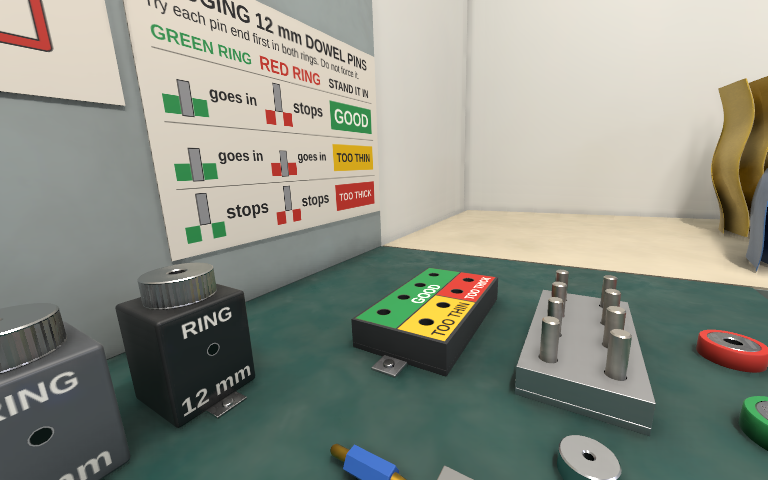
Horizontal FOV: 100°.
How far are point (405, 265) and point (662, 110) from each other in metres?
0.91

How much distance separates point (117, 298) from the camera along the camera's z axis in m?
0.31

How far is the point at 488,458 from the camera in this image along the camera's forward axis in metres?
0.19

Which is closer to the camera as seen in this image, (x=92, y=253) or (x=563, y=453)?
(x=563, y=453)

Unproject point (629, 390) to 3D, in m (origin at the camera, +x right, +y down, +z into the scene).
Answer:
(0.159, 0.097, 0.209)

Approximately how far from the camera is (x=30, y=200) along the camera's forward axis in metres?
0.26

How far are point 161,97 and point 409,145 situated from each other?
596 mm

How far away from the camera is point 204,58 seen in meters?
0.36

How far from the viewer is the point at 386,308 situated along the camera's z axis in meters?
0.33

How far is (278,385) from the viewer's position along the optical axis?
26.4 cm

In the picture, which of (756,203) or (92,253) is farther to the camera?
(756,203)

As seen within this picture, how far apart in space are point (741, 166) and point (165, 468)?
1.12 m

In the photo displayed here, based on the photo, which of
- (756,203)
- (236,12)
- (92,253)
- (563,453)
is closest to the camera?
(563,453)

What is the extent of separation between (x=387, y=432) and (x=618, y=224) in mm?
912

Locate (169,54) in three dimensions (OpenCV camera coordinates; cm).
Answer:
(-21.8, -18.9, 32.9)

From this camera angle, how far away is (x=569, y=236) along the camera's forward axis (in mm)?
744

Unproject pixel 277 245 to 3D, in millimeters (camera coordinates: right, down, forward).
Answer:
(-155, 8, 470)

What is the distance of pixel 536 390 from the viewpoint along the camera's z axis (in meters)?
0.23

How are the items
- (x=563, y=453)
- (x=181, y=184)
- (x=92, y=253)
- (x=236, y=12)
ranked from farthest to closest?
(x=236, y=12)
(x=181, y=184)
(x=92, y=253)
(x=563, y=453)

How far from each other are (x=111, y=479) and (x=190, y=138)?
30.4 cm

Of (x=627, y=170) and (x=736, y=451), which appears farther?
(x=627, y=170)

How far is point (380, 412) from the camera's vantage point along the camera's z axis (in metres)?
0.23

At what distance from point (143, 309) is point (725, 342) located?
18.08 inches
